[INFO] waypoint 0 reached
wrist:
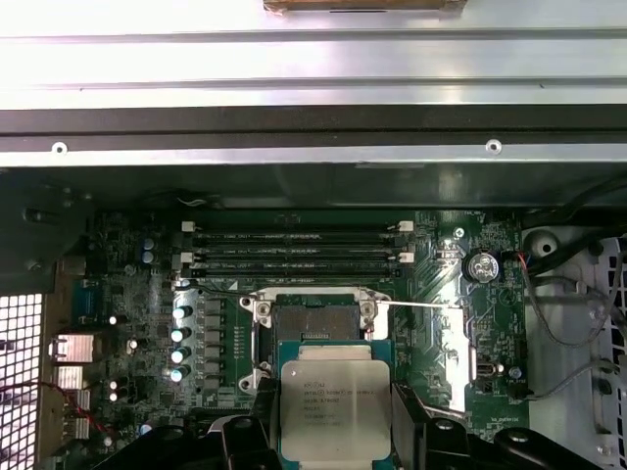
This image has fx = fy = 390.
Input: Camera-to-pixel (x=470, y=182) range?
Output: 7.8 in
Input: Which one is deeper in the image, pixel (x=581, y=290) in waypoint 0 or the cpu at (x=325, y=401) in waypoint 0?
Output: Pixel (x=581, y=290) in waypoint 0
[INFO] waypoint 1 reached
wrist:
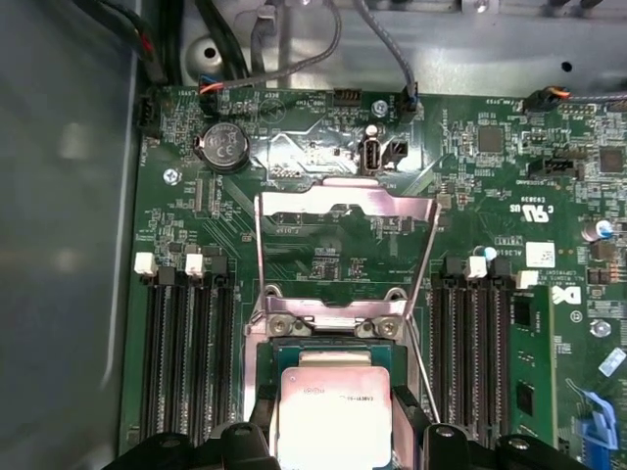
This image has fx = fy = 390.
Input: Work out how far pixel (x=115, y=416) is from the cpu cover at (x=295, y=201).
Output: 4.9 in
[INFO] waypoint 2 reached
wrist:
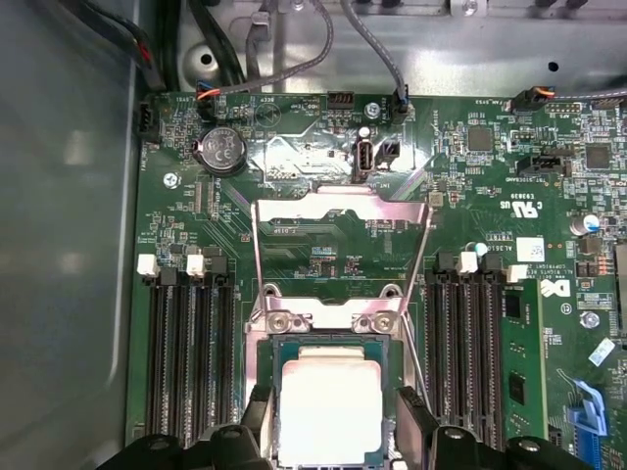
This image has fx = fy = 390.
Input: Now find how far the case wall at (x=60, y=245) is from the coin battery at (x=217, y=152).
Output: 3.0 in
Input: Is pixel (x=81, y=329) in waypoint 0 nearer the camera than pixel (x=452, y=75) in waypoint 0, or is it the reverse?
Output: Pixel (x=81, y=329) in waypoint 0
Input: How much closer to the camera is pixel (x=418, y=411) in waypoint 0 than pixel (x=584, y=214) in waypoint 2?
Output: 2.5 in
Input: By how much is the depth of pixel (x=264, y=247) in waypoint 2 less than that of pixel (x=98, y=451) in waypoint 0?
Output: 3.0 in
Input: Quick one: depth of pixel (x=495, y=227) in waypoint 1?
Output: 7.0 in
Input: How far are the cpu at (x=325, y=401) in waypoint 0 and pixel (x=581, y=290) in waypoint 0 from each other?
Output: 8.9 in
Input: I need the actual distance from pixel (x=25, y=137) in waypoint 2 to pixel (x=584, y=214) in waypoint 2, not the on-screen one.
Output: 8.9 in
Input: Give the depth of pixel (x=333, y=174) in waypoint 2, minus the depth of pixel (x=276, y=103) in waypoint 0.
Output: -4.6 in
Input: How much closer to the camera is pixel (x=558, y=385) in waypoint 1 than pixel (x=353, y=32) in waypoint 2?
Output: 1.4 in
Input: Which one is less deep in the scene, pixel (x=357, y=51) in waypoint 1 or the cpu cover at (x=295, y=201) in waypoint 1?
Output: The cpu cover at (x=295, y=201) in waypoint 1
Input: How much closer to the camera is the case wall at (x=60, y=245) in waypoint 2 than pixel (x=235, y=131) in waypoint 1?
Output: 1.7 in
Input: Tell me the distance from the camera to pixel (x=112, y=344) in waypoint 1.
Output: 6.4 in
